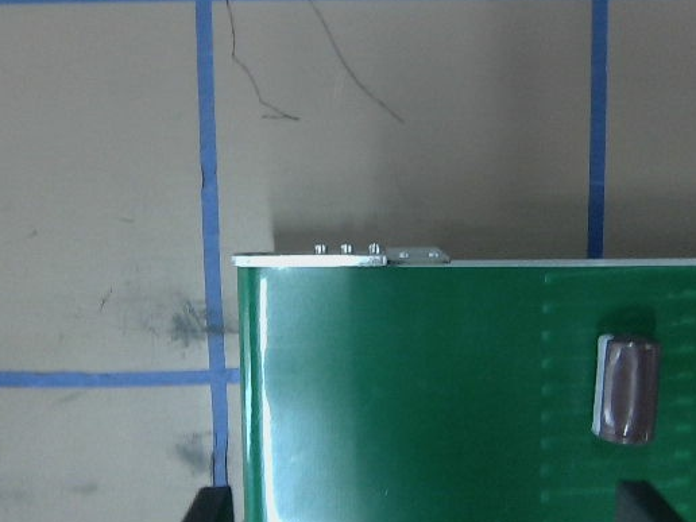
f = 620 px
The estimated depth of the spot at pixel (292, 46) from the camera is 39 centimetres.
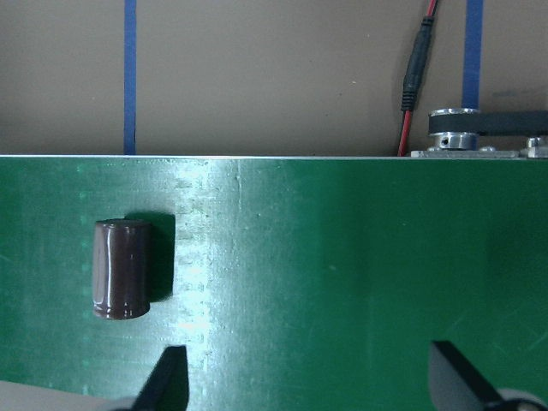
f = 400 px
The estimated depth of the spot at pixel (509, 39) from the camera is 24 centimetres.
